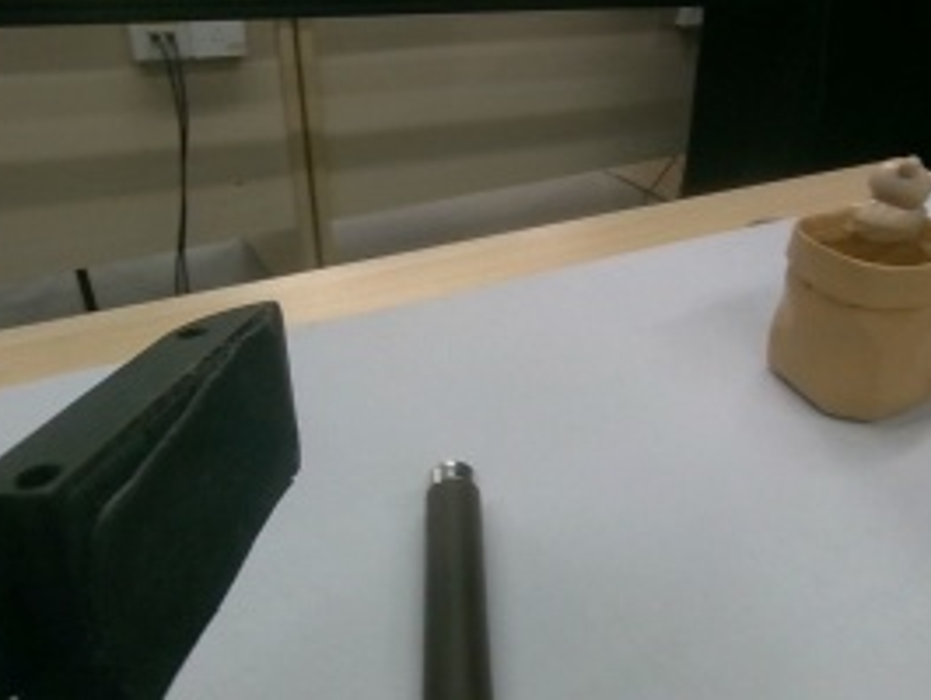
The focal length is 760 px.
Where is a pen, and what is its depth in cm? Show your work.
Pixel: (456, 631)
Edge pixels: (428, 581), (484, 581)
Apparent size = 484 − 428 = 56 px
Physical size ≈ 1.7 cm
Distance from the camera = focal length × physical size / apparent size = 760 × 1.7 / 56 = 23.1 cm
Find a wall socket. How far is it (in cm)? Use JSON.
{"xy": [208, 40], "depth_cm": 123.5}
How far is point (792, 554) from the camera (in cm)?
26.6
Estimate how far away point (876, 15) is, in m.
1.31
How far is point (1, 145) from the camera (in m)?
1.15
